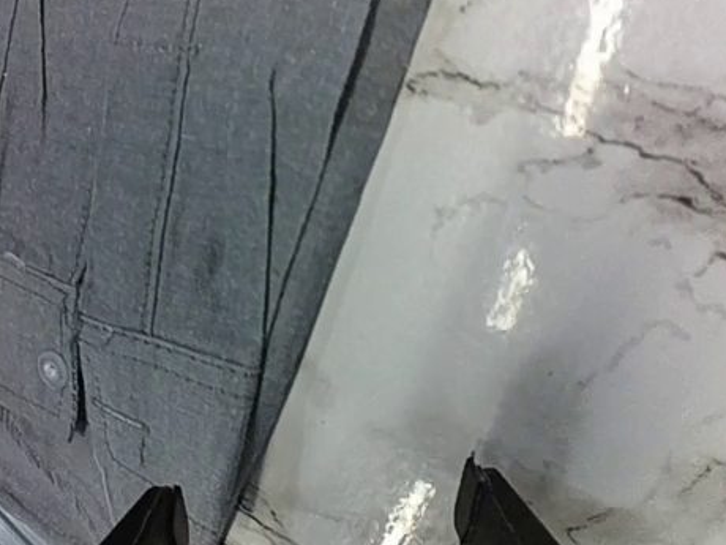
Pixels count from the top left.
**Taking x to grow rightward, would the offset dx = x_object - x_centre for the button at [54, 372] be positive or negative?**
negative

**Turning the photo upside down by spinning it 180 degrees, on which side would the button at [54, 372] appear, right or left?**
right

